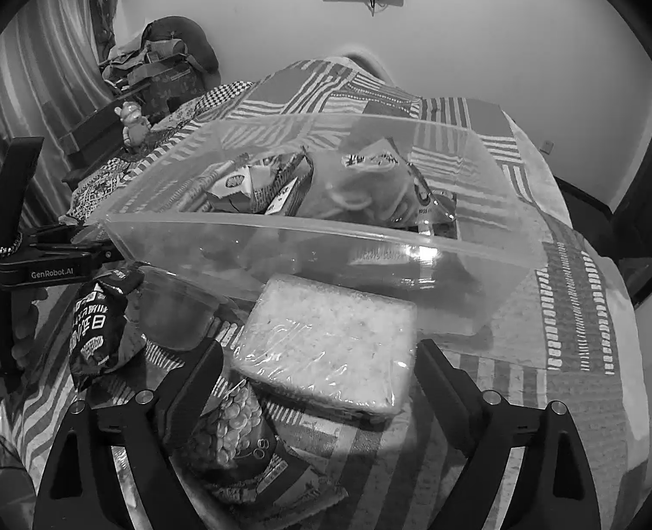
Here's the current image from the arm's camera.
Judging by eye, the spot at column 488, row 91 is 103.4 cm from the camera.
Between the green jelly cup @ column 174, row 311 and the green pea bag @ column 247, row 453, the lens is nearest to the green pea bag.
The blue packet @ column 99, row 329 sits 10.1 cm from the camera.
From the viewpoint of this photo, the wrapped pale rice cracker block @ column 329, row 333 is 10.8 cm away.
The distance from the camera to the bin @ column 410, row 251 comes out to 10.1 cm.
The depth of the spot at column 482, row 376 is 12.1 cm.
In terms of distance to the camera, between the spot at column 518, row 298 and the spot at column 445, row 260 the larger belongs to the spot at column 518, row 298.
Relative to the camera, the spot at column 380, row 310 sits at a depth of 11.4 cm.
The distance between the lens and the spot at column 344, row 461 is 9.7 cm.
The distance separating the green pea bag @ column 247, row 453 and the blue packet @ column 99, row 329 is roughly 10.2 cm.
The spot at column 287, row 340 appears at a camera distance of 10.7 cm.
